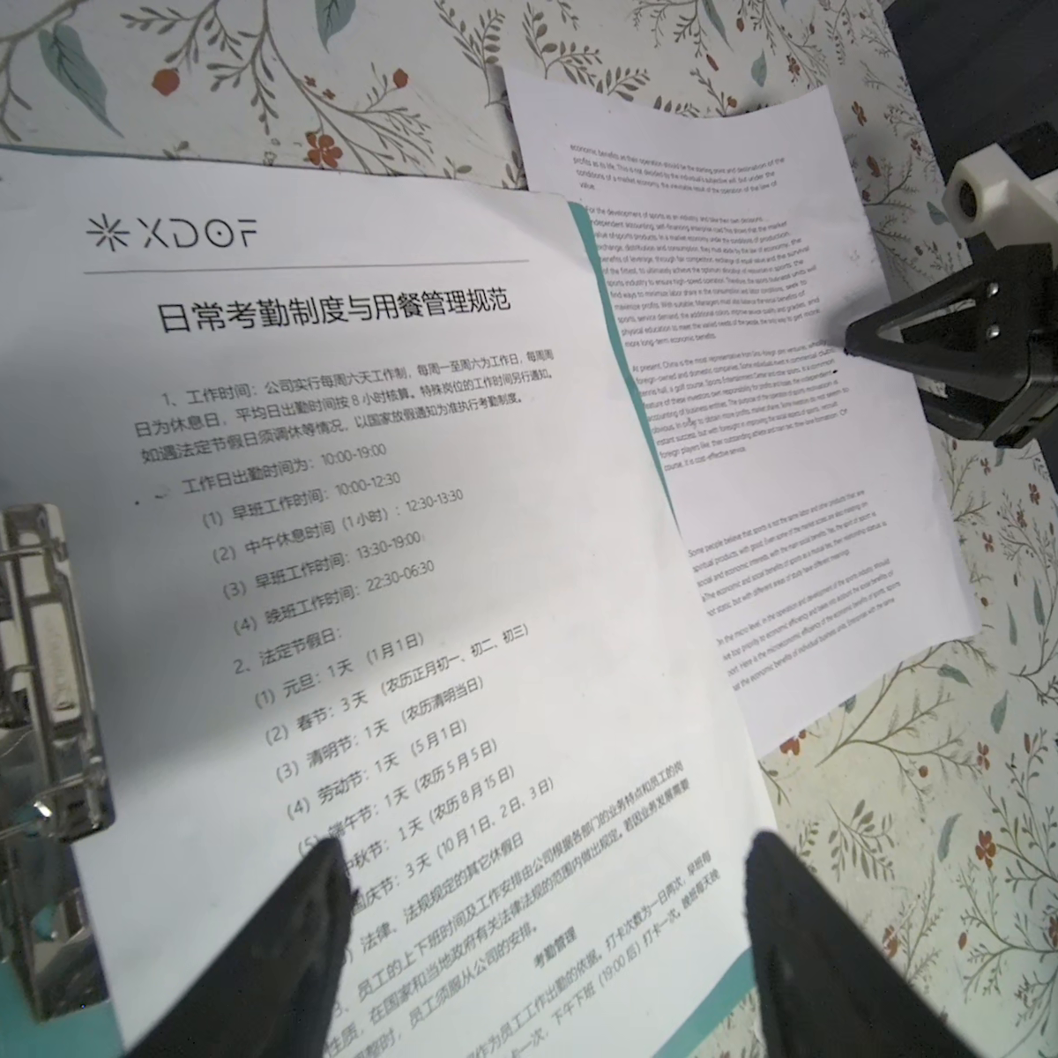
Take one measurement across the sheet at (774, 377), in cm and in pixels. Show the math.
Physical size ≈ 29.9 cm
Opposite edges: (668, 113), (891, 666)
Size in the image = √((891 − 668)² + (666 − 113)²) = 596 px
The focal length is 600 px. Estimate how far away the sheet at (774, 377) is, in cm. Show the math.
Depth = focal length × physical size ÷ size in the image = 600 × 29.9 ÷ 596 = 30.1 cm
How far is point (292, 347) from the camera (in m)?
0.188
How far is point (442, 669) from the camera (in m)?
0.191
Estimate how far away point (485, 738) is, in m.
0.194
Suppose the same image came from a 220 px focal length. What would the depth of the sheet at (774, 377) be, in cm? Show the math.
Depth = focal length × physical size ÷ size in the image = 220 × 29.9 ÷ 596 = 11.0 cm
